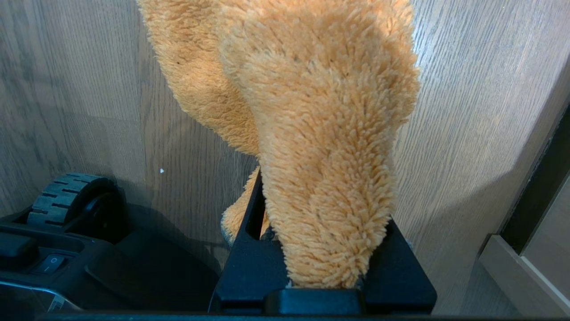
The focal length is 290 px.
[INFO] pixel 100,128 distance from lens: 18 inches
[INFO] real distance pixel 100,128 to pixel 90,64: 4 inches
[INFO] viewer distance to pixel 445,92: 17 inches
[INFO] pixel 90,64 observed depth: 17 inches
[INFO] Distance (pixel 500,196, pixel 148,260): 23 inches
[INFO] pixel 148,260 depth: 17 inches
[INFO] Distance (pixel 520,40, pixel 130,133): 24 inches
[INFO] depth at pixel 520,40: 16 inches
